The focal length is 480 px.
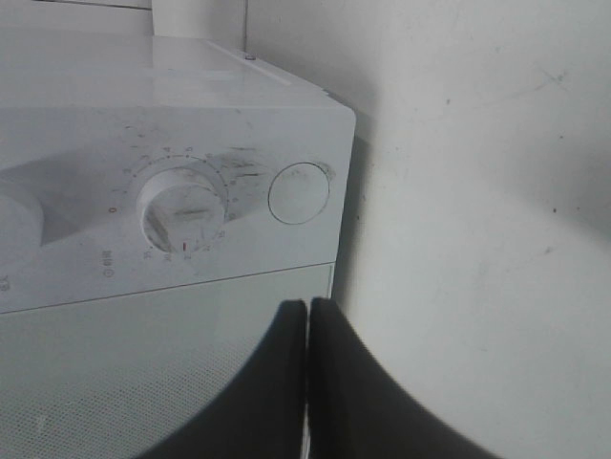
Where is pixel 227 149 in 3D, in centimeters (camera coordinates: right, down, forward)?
(-3.7, -2.9, 22.8)

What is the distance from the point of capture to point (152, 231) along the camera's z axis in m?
0.212

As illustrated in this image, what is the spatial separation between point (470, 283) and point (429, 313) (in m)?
0.034

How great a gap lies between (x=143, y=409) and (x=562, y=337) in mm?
218

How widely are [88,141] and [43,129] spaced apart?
0.017 meters

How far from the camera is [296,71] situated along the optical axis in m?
0.355

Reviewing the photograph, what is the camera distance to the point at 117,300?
9.27 inches

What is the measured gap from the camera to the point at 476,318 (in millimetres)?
201

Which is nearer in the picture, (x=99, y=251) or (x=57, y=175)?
(x=57, y=175)

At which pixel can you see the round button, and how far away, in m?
[298, 194], 0.254 m

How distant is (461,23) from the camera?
20.0 cm

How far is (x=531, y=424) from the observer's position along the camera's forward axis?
0.588 feet

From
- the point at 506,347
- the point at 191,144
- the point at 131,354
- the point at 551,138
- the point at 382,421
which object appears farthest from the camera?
the point at 131,354

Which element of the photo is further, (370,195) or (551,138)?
(370,195)

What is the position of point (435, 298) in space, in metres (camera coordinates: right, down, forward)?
(0.061, 0.042, 0.225)

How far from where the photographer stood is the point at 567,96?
0.158 metres

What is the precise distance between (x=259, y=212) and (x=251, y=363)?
16.5 centimetres

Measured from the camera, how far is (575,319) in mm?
160
